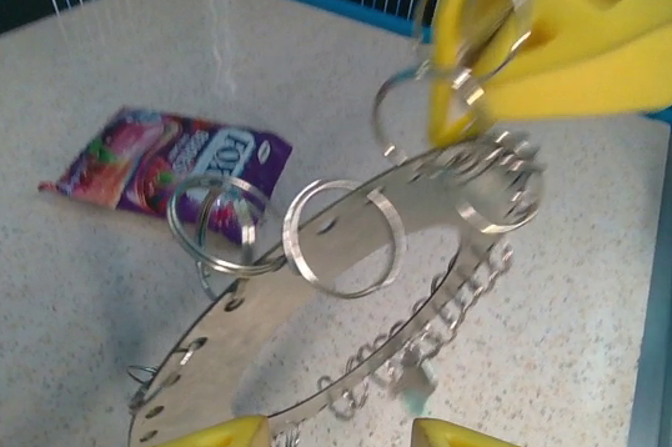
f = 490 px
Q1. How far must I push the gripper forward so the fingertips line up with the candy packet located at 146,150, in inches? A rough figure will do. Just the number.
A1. 12

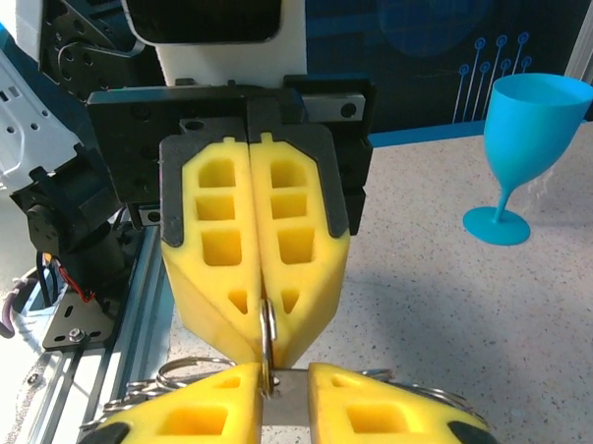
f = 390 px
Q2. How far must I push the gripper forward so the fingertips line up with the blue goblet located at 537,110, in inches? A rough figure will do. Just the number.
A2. 11

